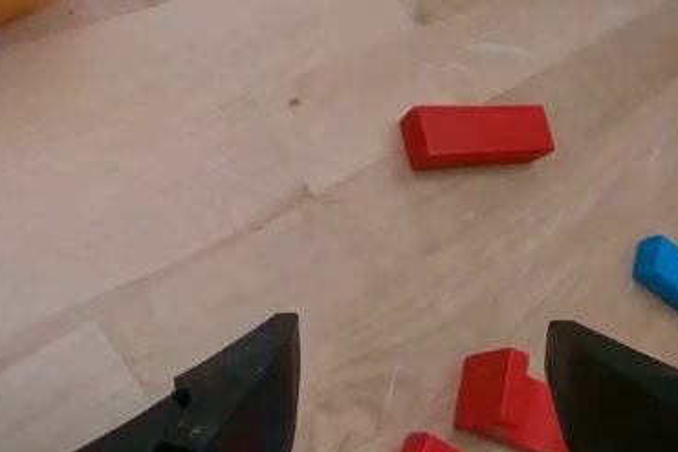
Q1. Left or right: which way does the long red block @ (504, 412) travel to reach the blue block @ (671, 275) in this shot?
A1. right

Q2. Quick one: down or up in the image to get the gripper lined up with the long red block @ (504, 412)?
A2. down

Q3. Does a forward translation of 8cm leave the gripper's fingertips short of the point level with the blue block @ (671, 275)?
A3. Yes.

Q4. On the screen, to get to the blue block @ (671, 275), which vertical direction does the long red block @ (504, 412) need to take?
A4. up

